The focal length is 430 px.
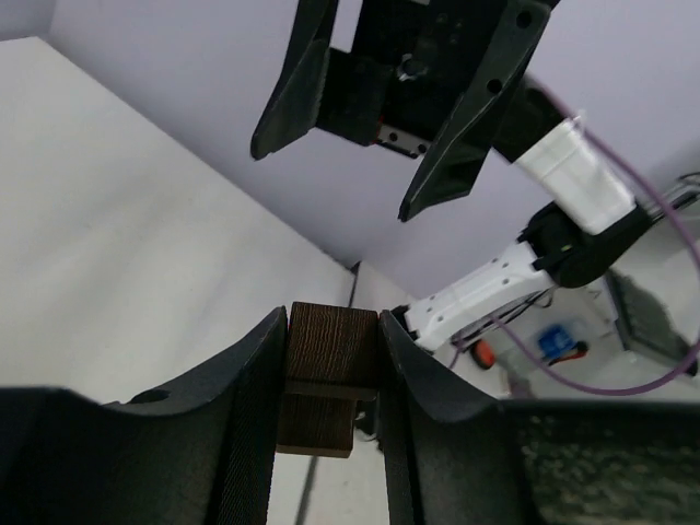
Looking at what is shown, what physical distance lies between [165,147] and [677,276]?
1062 millimetres

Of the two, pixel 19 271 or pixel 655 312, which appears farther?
pixel 655 312

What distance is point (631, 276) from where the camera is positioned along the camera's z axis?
89.7 cm

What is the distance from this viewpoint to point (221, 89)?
0.75 m

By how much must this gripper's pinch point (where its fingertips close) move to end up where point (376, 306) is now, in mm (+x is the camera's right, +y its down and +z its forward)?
(65, 68, 738)

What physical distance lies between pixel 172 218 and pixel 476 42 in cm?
57.5

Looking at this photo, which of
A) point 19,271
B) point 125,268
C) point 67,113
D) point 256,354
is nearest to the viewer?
point 256,354

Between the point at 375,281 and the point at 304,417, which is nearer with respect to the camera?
the point at 304,417

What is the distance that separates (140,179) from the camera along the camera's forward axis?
0.69 metres

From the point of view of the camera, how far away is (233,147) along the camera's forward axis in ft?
2.66

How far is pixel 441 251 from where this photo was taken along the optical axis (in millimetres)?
889

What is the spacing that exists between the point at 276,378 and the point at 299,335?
0.02 meters

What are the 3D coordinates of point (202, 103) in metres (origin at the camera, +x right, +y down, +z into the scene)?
(-0.262, -0.292, 0.768)

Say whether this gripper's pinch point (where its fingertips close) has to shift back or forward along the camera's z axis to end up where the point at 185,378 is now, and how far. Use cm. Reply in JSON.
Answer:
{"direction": "back", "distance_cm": 6.3}

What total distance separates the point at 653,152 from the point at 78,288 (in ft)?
2.91

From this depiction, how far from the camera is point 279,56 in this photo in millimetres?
712

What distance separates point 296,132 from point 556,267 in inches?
14.73

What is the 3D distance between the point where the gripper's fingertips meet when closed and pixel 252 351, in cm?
5.1

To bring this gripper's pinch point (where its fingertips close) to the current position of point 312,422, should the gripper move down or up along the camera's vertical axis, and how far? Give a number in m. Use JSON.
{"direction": "down", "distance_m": 0.035}

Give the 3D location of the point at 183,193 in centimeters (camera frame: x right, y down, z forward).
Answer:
(-28.4, -12.4, 73.3)

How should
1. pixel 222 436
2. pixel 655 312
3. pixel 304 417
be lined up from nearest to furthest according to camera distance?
pixel 222 436, pixel 304 417, pixel 655 312

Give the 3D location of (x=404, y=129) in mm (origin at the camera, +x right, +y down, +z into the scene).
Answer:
(35, -84, 266)

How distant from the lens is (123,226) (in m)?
0.60

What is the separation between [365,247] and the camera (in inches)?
35.61

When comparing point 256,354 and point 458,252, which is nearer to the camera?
point 256,354

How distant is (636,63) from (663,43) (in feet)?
0.13

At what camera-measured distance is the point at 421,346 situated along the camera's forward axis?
1.946 feet
